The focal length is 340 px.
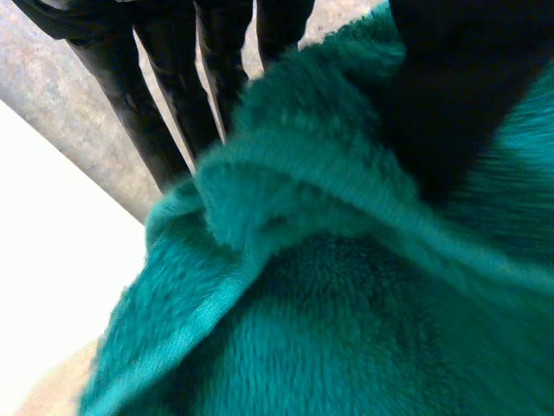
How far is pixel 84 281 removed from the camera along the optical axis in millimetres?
445

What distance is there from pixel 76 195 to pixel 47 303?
15.9 centimetres

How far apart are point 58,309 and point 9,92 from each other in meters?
0.332

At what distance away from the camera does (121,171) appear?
0.532 meters

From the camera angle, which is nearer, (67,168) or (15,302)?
(15,302)

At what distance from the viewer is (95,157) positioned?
52.5 centimetres

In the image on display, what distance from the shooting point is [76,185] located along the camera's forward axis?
50.3 centimetres

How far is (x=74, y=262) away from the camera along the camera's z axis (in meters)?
0.448

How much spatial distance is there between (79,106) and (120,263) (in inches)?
9.65

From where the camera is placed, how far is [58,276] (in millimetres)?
431

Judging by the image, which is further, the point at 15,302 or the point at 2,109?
the point at 2,109

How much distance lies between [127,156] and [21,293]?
0.768ft

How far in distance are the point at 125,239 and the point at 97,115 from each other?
193 mm

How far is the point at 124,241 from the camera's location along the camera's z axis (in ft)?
1.647

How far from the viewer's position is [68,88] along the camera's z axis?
0.501m

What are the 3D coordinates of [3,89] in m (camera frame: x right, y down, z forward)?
(-0.403, -0.178, 0.496)

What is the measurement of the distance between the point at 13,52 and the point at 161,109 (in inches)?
8.60

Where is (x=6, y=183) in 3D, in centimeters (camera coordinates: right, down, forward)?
(-35.7, -3.6, 44.3)

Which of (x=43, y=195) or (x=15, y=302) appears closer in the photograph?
(x=15, y=302)

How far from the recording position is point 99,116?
512 mm

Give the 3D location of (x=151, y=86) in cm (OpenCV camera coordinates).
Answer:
(-18.9, -18.7, 50.7)
